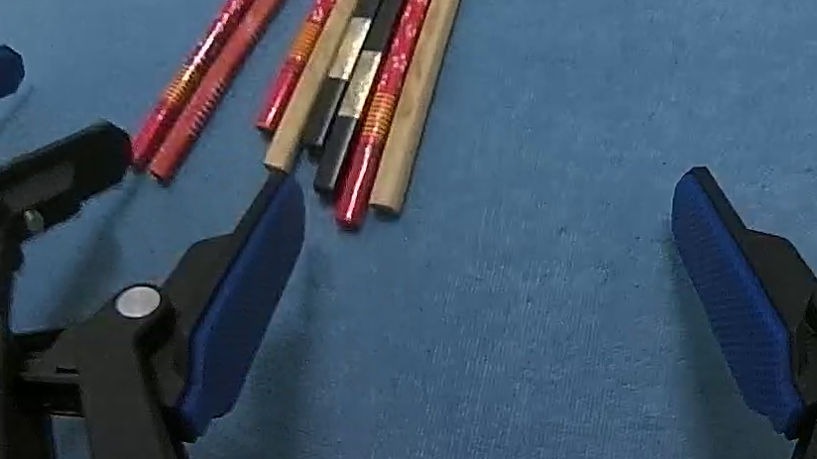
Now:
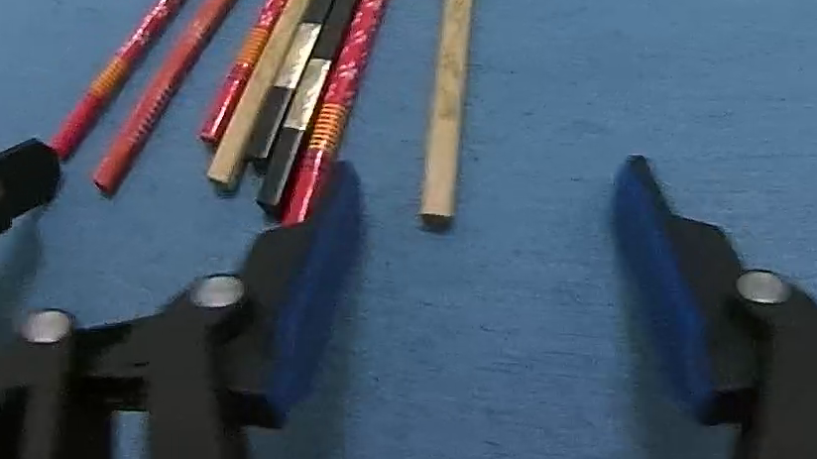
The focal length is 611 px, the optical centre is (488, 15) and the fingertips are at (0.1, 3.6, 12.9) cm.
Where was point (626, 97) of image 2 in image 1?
[666, 86]
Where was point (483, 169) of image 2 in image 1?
[528, 154]
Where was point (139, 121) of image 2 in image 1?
[195, 112]
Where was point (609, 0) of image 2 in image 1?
out of view
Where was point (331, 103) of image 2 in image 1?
[383, 92]
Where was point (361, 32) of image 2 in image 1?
[411, 25]
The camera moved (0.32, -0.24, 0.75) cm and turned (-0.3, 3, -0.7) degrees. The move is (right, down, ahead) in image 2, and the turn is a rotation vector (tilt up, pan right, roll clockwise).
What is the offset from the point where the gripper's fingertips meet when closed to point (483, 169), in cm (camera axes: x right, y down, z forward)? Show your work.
In image 1: (528, 154)
Lens distortion: small
With the camera's turn undone = (528, 154) rotated by (0.3, -3, 0.7) degrees = (494, 151)
Parallax in y = 151 - 169 = -18 px
Pixels from centre = 151 - 15 = 136 px
Depth = (focal length * move down - pixels from centre * move ahead) / parallax = (611 * (-0.24) - 136 * 0.75) / (-18) = (-146.64 - 102) / (-18) = -248.64 / (-18) = 13.8 cm
Right of the camera = (x - centre x) * depth / focal length = (483 - 488) * 13.8 / 611 = -0.1 cm
Down from the camera = (y - centre y) * depth / focal length = (169 - 15) * 13.8 / 611 = 3.5 cm
Offset = (right, down, depth) - fingertips = (-0.1, 3.5, 13.8) - (0.1, 3.6, 12.9) = (-0.2, -0.1, 0.9) cm
Between the fingers? maybe
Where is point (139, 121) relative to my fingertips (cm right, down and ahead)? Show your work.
In image 1: (195, 112)
Lens distortion: too large to triangulate
Estimated depth ≈ 14.3 cm
Right of the camera ≈ -9.4 cm
Down from the camera ≈ 2.8 cm
Offset = (right, down, depth) - fingertips = (-9.4, 2.8, 14.3) - (0.1, 3.6, 12.9) = (-9.5, -0.8, 1.4) cm
Between the fingers? no
